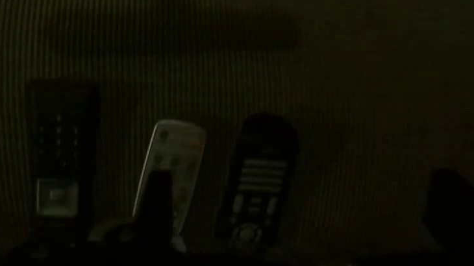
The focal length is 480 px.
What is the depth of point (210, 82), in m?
0.408
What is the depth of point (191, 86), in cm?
40.6
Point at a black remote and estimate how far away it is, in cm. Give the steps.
Location: (263, 163)
Opposite edges: (228, 171), (288, 187)
Size in the image = √((288 − 228)² + (187 − 171)²) = 62 px
Actual size ≈ 5.5 cm
Depth = focal length × actual size / size in the image = 480 × 5.5 / 62 = 42.6 cm
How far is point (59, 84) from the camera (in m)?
0.370
